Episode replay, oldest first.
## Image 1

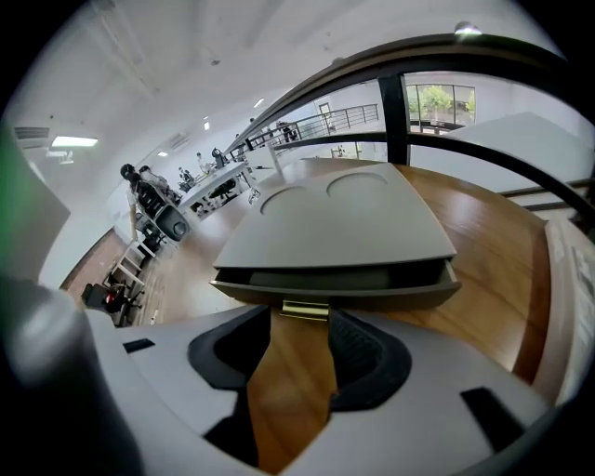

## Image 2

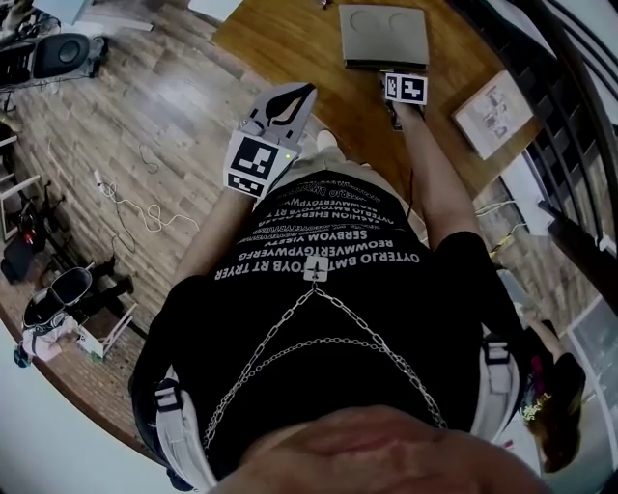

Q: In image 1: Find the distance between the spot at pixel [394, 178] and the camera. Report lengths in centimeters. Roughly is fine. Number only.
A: 15
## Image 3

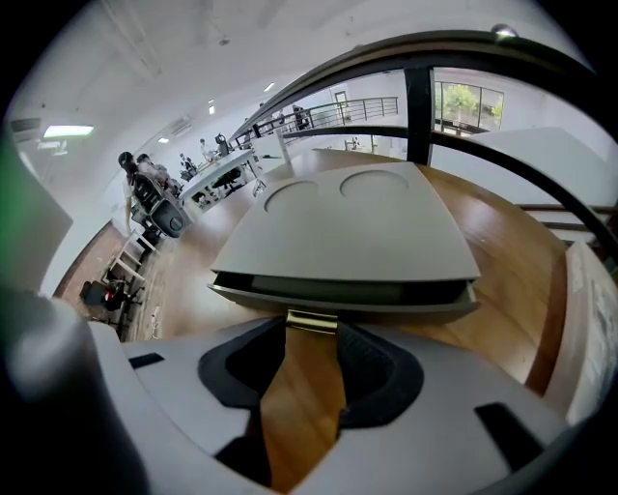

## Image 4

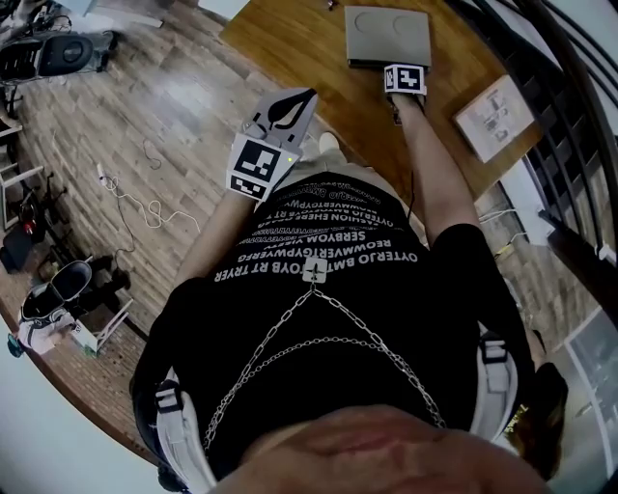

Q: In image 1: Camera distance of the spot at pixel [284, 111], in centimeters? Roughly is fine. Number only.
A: 52
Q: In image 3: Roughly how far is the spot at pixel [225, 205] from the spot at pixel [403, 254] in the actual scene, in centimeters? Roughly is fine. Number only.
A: 48
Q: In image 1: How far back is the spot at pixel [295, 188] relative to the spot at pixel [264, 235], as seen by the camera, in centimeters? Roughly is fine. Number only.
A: 7
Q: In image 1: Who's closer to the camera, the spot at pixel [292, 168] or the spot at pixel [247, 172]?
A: spot at pixel [292, 168]
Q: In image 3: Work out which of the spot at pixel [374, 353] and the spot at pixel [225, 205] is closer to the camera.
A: spot at pixel [374, 353]
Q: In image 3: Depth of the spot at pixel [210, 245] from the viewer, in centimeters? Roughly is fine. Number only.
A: 29
